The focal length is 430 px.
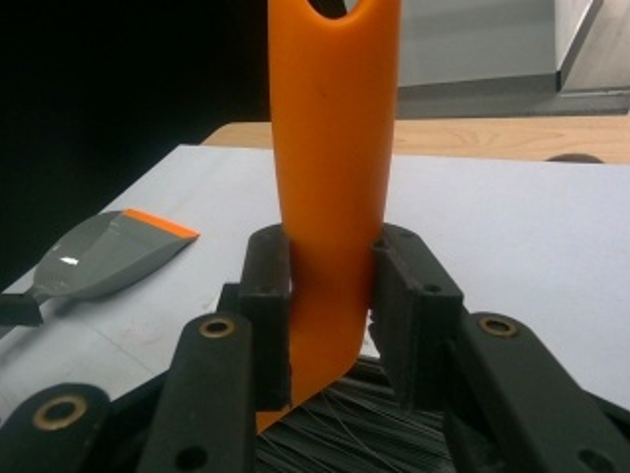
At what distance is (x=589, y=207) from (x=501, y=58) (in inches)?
60.20

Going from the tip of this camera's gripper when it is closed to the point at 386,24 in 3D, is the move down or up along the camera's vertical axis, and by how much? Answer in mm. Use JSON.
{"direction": "up", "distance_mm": 44}

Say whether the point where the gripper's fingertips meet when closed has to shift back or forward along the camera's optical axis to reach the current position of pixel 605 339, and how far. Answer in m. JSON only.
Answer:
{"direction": "forward", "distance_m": 0.122}

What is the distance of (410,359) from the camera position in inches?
3.10

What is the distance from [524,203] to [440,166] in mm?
92

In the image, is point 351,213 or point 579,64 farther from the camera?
point 579,64

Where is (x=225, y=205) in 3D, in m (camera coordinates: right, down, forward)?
(-0.104, -0.035, 0.492)

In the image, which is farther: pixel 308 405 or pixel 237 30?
pixel 237 30

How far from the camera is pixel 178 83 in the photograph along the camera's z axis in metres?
1.04

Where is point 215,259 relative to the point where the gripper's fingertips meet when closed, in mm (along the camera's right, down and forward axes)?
(-102, 16, 310)

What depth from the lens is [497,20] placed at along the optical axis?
59.98 inches

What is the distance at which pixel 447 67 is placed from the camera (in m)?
1.72

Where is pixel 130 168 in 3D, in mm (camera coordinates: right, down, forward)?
(-429, -158, 973)

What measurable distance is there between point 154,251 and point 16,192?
576 millimetres

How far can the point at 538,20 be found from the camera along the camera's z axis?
4.824 ft

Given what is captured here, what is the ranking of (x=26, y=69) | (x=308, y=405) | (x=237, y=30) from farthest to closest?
(x=237, y=30), (x=26, y=69), (x=308, y=405)

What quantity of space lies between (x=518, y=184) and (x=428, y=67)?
1.57 meters

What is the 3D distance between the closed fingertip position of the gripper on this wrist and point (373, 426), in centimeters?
16.8

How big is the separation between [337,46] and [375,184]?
28 mm

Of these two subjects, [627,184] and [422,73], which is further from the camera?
[422,73]

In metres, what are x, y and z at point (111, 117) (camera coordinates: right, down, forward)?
(-0.455, -0.266, 0.930)

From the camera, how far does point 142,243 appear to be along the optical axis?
1.623 feet

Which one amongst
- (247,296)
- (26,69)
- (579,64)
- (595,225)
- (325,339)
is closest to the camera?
(247,296)

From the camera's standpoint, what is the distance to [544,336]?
0.814 feet

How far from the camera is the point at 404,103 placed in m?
1.90

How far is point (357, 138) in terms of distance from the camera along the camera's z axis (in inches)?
3.32

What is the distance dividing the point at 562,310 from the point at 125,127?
3.129 ft
